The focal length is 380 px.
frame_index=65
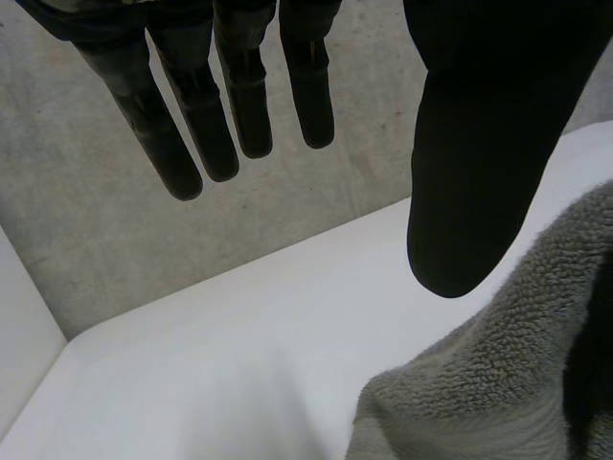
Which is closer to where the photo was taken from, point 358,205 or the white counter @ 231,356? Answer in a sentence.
Point 358,205 and the white counter @ 231,356 differ in depth, and the closer of them is the white counter @ 231,356.

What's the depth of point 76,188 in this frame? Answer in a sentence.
The estimated depth of point 76,188 from the camera is 60.1 cm.

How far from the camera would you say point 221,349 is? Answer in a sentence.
The camera sees point 221,349 at a depth of 41.9 cm.

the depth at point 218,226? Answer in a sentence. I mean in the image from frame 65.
The camera sees point 218,226 at a depth of 67.7 cm.

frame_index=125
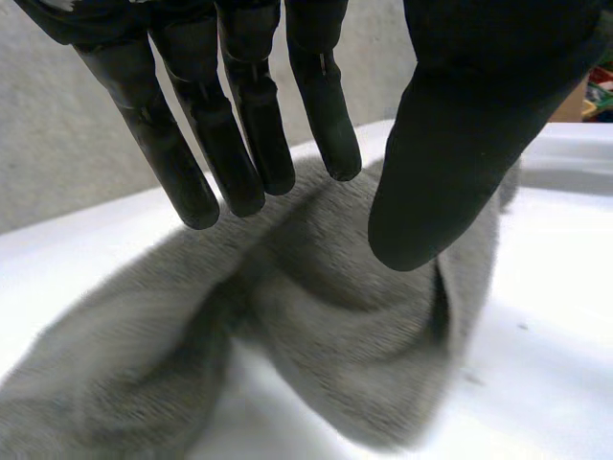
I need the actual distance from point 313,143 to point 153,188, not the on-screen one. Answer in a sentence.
The distance from point 313,143 to point 153,188 is 39.2 cm.

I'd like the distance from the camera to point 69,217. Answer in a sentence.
Point 69,217 lies at roughly 63.7 cm from the camera.

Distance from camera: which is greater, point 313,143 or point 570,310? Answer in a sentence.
In this photo, of point 313,143 and point 570,310, the more distant one is point 313,143.

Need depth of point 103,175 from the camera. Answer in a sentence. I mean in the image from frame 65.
From where the picture was taken, point 103,175 is about 60.9 cm away.

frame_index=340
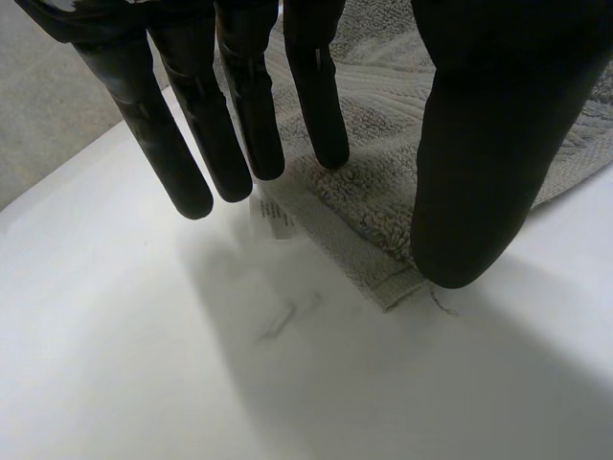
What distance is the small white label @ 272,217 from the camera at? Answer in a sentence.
The distance between the lens and the small white label @ 272,217 is 17.8 cm.

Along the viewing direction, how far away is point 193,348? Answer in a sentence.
The estimated depth of point 193,348 from the camera is 14.5 cm.

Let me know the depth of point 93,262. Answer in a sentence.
Relative to the camera, point 93,262 sits at a depth of 24.6 cm.

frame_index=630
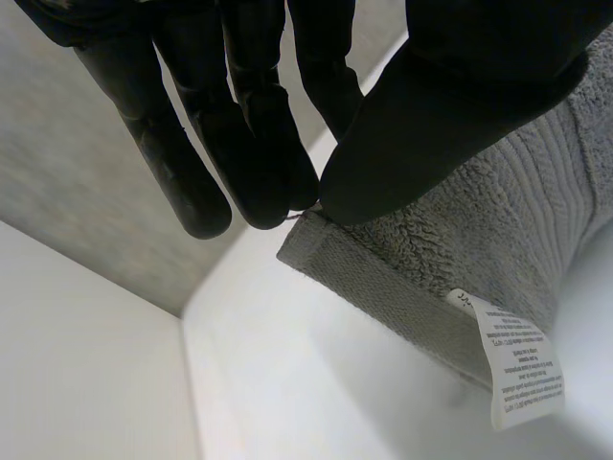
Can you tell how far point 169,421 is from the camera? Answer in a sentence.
Point 169,421 is at a depth of 46.8 cm.

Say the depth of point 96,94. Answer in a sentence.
Point 96,94 appears at a camera distance of 61.5 cm.

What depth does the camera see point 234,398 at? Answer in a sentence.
The depth of point 234,398 is 45.7 cm.

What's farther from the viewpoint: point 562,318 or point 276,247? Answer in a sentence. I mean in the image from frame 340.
Between point 562,318 and point 276,247, the greater distance from the camera belongs to point 276,247.

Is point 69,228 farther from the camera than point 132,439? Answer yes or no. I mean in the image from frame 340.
Yes.

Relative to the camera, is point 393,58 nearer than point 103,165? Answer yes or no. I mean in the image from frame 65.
No.

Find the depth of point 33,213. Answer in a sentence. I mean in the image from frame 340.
Looking through the camera, point 33,213 is about 43.8 cm away.

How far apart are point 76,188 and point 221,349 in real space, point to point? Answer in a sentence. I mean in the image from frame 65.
The real-world distance between point 76,188 and point 221,349 is approximately 38.9 cm.

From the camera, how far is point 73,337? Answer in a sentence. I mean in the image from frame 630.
Point 73,337 sits 49.3 cm from the camera.

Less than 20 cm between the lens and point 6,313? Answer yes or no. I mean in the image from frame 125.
No.

